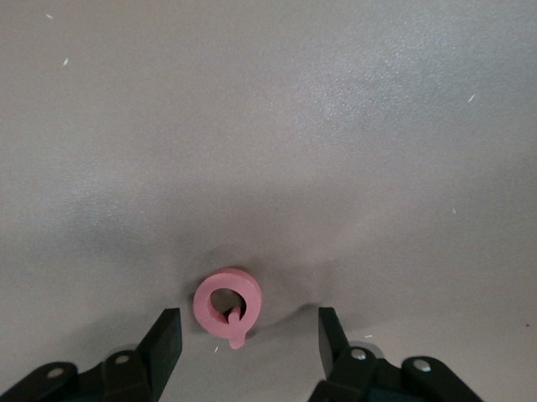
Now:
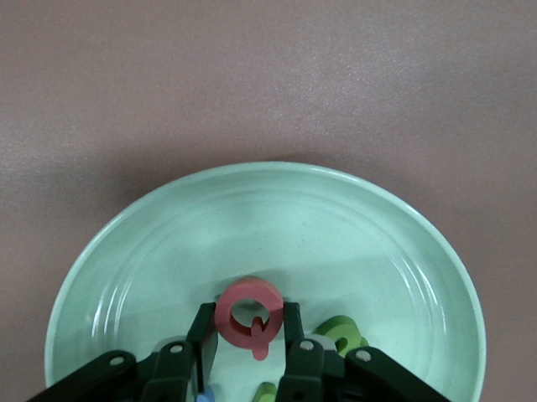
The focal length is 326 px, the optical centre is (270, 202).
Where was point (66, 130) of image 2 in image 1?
out of view
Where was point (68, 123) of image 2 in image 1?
out of view
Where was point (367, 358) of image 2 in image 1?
on the gripper
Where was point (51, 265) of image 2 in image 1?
out of view
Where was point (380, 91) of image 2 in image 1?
out of view
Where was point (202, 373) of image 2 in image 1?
on the gripper
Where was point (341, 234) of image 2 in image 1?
out of view
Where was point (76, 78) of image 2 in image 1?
out of view
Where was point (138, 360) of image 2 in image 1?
on the gripper
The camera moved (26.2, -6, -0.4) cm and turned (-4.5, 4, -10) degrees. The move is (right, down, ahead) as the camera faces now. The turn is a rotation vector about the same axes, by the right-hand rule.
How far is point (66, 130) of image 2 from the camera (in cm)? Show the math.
Match in image 1: out of view, so can't triangulate
Depth by eye ~ 14.8 cm
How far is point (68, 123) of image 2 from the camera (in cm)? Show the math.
Match in image 1: out of view, so can't triangulate
Depth by eye ~ 14.8 cm
